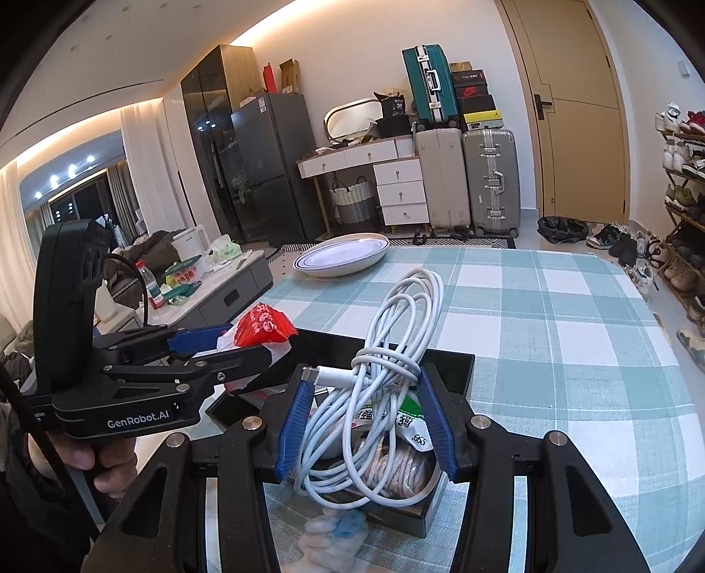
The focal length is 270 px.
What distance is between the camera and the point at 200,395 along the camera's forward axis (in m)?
0.110

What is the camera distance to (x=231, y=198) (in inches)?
99.00

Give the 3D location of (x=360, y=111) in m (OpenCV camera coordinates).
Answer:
(-0.050, -1.644, 1.873)

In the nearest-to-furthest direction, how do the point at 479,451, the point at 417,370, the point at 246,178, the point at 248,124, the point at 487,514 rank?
the point at 487,514 < the point at 479,451 < the point at 417,370 < the point at 248,124 < the point at 246,178

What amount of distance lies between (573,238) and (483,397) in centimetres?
103.2

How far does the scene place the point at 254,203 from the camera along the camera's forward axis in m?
2.405

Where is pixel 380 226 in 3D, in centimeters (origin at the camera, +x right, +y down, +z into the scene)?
(11.7, -64.0, 213.5)

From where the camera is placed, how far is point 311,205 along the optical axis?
225.4 cm

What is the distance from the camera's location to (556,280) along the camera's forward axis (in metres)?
0.355

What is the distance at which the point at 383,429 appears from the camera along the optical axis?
11.4cm

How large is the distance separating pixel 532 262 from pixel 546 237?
70.7 centimetres

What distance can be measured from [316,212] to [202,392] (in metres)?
2.401

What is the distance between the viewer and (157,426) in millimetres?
87

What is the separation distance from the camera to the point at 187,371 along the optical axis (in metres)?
0.115

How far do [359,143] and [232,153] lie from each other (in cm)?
141.4

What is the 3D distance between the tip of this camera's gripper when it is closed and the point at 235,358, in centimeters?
8.0

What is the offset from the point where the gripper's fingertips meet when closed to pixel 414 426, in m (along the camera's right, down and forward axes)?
(0.032, 0.045, 0.040)

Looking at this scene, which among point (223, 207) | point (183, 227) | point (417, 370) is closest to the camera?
point (417, 370)

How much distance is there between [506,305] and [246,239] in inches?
117.47

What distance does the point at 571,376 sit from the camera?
212mm

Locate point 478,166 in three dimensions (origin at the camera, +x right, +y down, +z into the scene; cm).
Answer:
(71.6, -87.9, 145.2)

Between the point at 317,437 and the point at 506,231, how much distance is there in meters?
1.862

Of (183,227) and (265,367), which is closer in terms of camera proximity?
(265,367)

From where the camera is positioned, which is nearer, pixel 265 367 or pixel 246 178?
pixel 265 367

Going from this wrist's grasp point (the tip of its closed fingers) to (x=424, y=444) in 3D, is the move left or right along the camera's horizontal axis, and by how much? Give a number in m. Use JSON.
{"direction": "right", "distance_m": 0.037}

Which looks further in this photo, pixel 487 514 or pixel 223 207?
pixel 223 207

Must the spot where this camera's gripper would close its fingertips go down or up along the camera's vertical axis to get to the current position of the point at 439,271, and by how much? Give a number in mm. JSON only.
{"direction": "up", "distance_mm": 94}
